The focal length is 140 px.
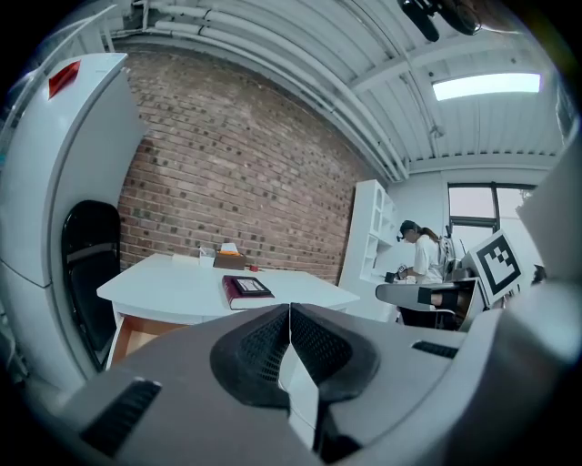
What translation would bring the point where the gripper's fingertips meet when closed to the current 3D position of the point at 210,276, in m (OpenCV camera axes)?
(-0.416, 0.168, 0.521)

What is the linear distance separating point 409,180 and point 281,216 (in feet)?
8.222

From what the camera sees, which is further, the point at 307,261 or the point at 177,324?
the point at 307,261

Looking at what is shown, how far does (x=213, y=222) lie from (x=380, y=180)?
2695 mm

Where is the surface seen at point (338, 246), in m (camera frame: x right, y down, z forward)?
(0.574, 0.155, 1.563)

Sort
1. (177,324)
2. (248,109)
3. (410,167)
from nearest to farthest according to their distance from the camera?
(177,324) < (248,109) < (410,167)

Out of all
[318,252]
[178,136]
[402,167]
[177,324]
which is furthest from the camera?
[402,167]

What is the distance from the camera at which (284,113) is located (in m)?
1.075

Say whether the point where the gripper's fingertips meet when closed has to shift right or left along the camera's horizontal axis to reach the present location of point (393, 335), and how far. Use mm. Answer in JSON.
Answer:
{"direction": "right", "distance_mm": 44}

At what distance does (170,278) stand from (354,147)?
2351 mm

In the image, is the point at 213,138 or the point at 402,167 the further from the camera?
the point at 402,167

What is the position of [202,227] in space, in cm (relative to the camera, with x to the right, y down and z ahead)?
(-58.8, -4.0, 83.0)

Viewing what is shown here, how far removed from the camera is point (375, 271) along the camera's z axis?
1.869 metres

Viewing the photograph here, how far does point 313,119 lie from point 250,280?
5.540 ft

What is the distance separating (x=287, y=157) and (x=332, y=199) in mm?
663

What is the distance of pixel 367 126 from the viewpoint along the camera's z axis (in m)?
1.394

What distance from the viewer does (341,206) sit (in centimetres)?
155.6

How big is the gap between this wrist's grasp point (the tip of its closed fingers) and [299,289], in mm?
700

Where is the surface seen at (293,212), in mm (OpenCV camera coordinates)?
(28, -182, 1205)

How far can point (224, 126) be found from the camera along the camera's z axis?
32.52 inches

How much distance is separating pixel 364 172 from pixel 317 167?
3.259 ft

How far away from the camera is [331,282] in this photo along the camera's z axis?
60.36 inches

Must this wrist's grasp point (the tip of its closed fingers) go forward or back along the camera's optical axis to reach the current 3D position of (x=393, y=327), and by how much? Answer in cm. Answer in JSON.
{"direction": "back", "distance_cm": 5.4}

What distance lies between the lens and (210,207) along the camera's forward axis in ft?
2.788

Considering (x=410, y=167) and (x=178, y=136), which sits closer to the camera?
(x=178, y=136)

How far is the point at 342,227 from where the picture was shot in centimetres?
157.8

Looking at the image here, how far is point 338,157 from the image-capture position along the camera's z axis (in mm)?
1498
